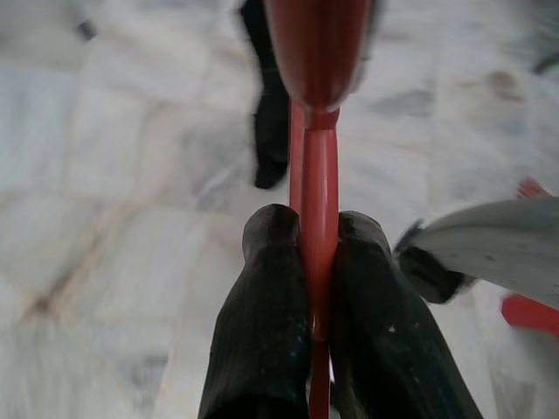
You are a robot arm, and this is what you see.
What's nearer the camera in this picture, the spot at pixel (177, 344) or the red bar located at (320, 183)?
That would be the red bar located at (320, 183).
